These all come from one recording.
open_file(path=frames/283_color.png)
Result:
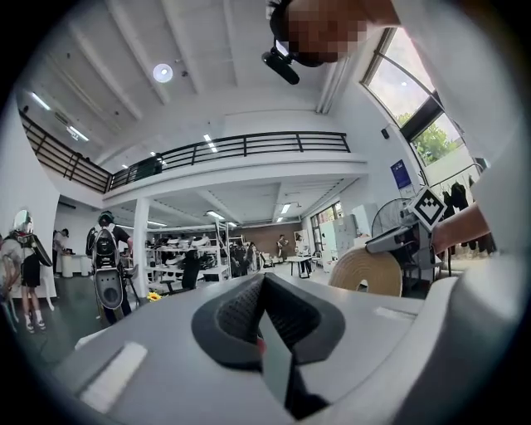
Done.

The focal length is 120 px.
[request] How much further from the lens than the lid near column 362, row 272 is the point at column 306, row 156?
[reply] It's 6.8 feet deeper.
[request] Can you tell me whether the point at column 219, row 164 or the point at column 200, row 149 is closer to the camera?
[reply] The point at column 219, row 164 is in front.
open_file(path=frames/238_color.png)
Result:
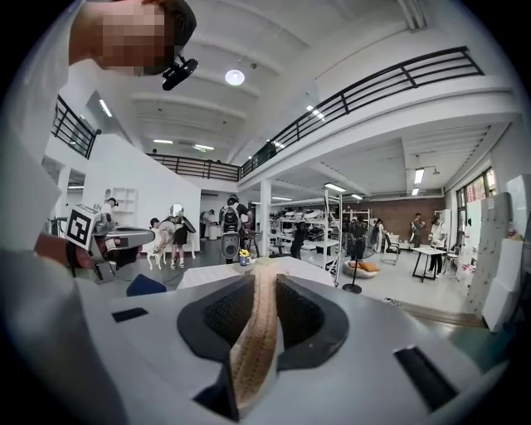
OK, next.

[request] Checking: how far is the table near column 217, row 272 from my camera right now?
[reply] It's about 3.3 feet away.
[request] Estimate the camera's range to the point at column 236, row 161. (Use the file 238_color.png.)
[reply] Looks like 26.7 feet.
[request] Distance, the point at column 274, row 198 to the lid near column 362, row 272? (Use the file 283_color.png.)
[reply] 12.9 feet or so.
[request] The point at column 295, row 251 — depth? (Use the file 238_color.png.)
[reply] It's roughly 6.9 feet from the lens.
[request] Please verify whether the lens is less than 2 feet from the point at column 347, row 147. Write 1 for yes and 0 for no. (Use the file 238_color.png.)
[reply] 0
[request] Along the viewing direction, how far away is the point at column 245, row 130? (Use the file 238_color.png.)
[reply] Roughly 17.5 feet from the viewpoint.
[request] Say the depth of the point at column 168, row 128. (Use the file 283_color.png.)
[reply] About 10.5 feet from the camera.
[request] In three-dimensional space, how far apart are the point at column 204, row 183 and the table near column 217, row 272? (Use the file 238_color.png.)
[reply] Best guess: 15.4 feet.
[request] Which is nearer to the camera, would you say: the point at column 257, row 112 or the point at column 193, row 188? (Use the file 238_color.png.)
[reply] The point at column 193, row 188.
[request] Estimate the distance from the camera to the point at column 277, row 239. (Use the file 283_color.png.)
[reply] The camera is 19.1 feet from the point at column 277, row 239.
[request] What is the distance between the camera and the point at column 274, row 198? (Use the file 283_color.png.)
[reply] Somewhere near 13.5 feet.
